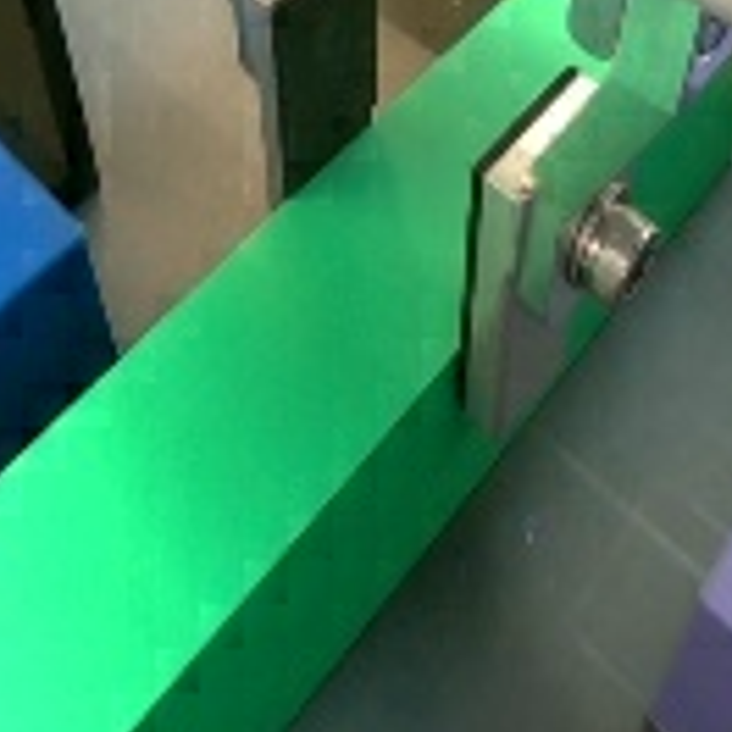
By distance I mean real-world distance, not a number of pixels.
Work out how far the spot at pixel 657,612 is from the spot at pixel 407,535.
~45 millimetres

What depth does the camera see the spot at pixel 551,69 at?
~183 millimetres

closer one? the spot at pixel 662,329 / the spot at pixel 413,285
the spot at pixel 413,285

